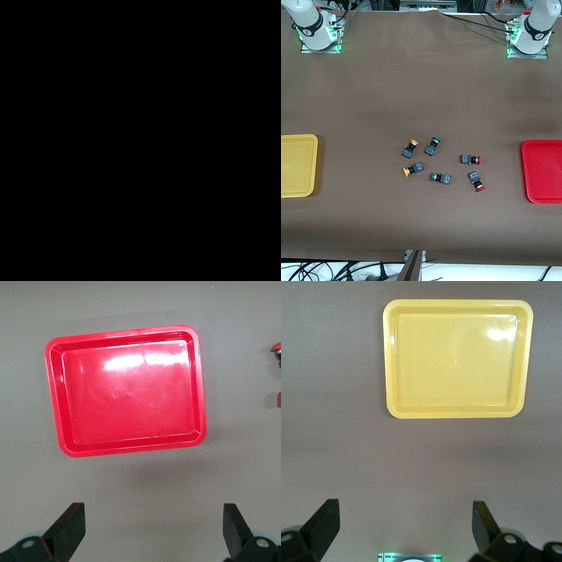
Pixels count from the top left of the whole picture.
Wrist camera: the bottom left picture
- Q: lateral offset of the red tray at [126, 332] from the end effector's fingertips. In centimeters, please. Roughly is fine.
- left by 8cm
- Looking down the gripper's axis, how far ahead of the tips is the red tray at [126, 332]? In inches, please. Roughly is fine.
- 14in
